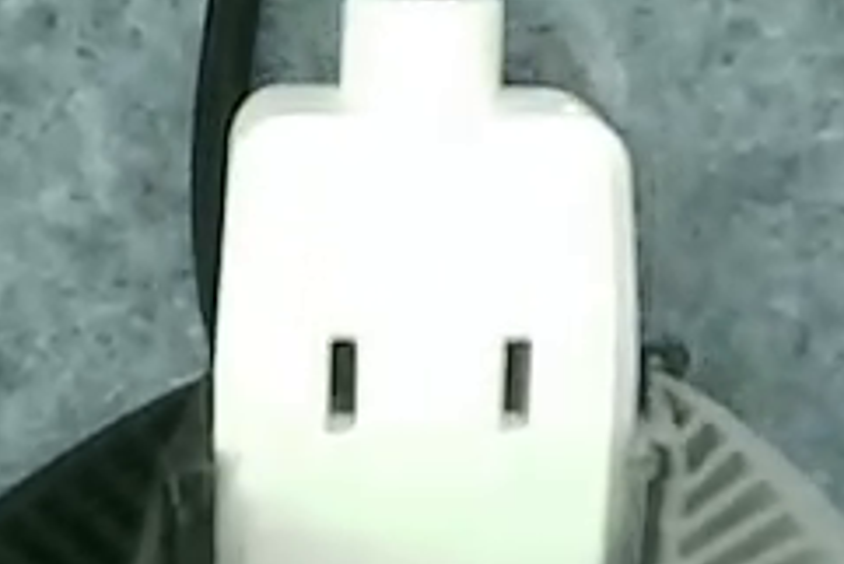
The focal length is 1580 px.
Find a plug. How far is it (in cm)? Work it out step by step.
Location: (425, 373)
Edge pixels: (214, 379), (634, 390)
Span in the image = √((634 − 214)² + (390 − 379)²) = 420 px
Actual span ≈ 3.0 cm
Distance from the camera = focal length × actual span ÷ span in the image = 1580 × 3.0 ÷ 420 = 11.3 cm
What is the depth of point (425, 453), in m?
0.11
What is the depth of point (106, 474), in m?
0.11
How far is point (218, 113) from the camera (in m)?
0.12
